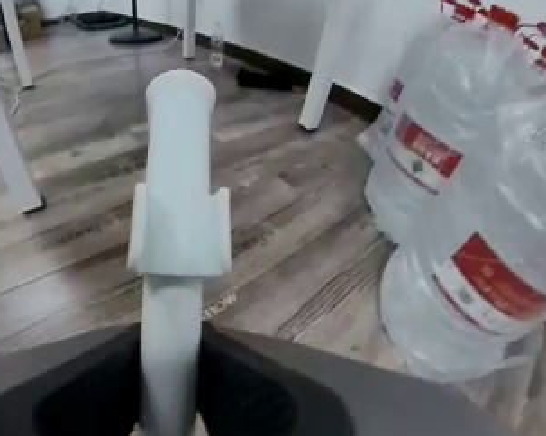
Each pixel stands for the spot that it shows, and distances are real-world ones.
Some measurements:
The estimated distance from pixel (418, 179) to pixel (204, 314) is 492 millimeters.
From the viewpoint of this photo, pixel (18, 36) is 661 millimeters away.
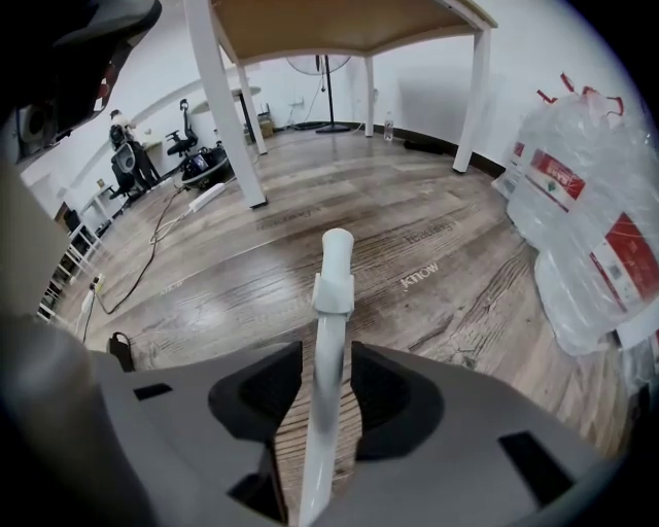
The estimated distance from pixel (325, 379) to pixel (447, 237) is 352 millimeters.
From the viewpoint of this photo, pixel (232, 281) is 263 millimeters away.
